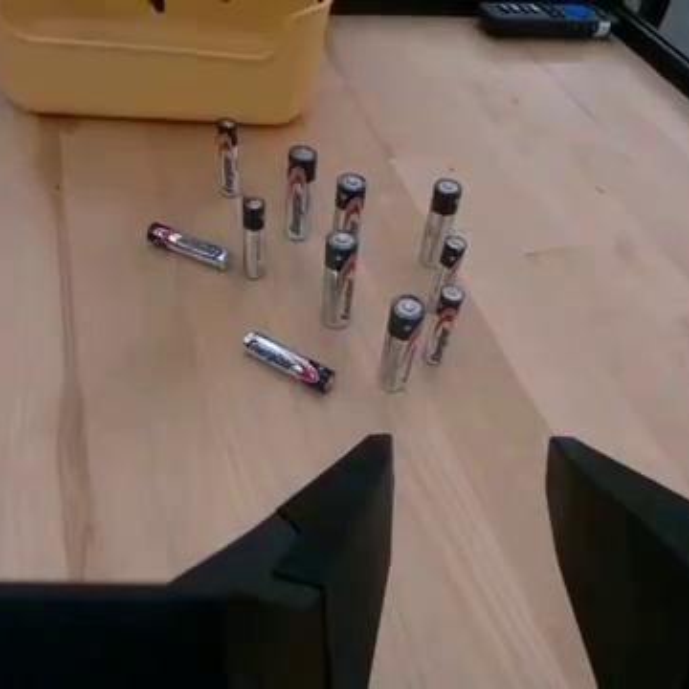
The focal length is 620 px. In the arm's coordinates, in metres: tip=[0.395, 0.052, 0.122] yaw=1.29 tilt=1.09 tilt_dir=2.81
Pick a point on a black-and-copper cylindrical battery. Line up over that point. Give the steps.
Black-and-copper cylindrical battery: at (341, 242)
Spot straight below the gripper: (406, 661)
Gap right in the image ≈ -0.035 m
Gap up in the image ≈ 0.148 m
Image right, in the arm's axes = (cos(yaw), sin(yaw)) = (cos(1.29), sin(1.29)) = (0.277, 0.961)
Image up, in the arm's axes = (-sin(yaw), cos(yaw)) = (-0.961, 0.277)
Move = gap right · image right + gap up · image up = -0.035 · (0.277, 0.961) + 0.148 · (-0.961, 0.277) = (-0.152, 0.007) m
Target = tip + move = (0.395, 0.052) + (-0.152, 0.007) = (0.243, 0.059) m
Distance to move = √((-0.152)² + 0.007²) = 0.152 m
Lined up before the move (within 0.02 m)? 0.152 ≥ 0.02, so no
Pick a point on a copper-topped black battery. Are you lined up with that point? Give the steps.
Copper-topped black battery: at (349, 184)
Spot straight below the gripper: (406, 661)
Gap right in the image ≈ -0.035 m
Gap up in the image ≈ 0.191 m
Image right, in the arm's axes = (cos(yaw), sin(yaw)) = (cos(1.29), sin(1.29)) = (0.277, 0.961)
Image up, in the arm's axes = (-sin(yaw), cos(yaw)) = (-0.961, 0.277)
Move = gap right · image right + gap up · image up = -0.035 · (0.277, 0.961) + 0.191 · (-0.961, 0.277) = (-0.193, 0.019) m
Target = tip + move = (0.395, 0.052) + (-0.193, 0.019) = (0.202, 0.071) m
Distance to move = √((-0.193)² + 0.019²) = 0.194 m
Lined up (within 0.02 m)? 0.194 ≥ 0.02, so no
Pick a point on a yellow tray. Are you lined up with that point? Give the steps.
Yellow tray: at (213, 58)
Spot straight below the gripper: (406, 661)
Gap right in the image ≈ -0.116 m
Gap up in the image ≈ 0.279 m
Image right, in the arm's axes = (cos(yaw), sin(yaw)) = (cos(1.29), sin(1.29)) = (0.277, 0.961)
Image up, in the arm's axes = (-sin(yaw), cos(yaw)) = (-0.961, 0.277)
Move = gap right · image right + gap up · image up = -0.116 · (0.277, 0.961) + 0.279 · (-0.961, 0.277) = (-0.300, -0.034) m
Target = tip + move = (0.395, 0.052) + (-0.300, -0.034) = (0.095, 0.018) m
Distance to move = √((-0.300)² + (-0.034)²) = 0.302 m
Lined up (within 0.02 m)? 0.302 ≥ 0.02, so no
